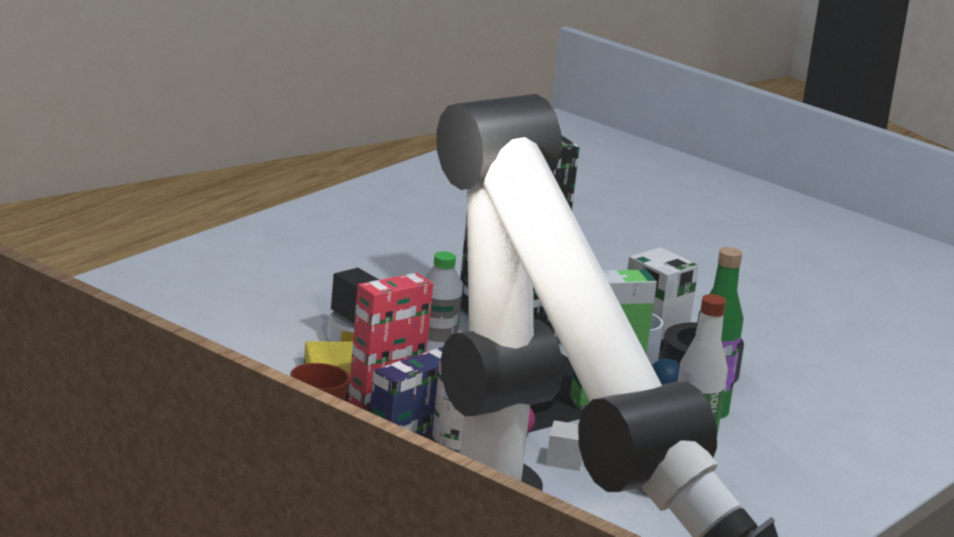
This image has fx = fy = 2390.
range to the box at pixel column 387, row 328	3.0m
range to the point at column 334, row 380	3.0m
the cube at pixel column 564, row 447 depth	3.0m
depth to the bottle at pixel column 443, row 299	3.3m
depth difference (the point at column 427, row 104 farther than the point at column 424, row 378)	3.3m
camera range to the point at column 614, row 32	6.7m
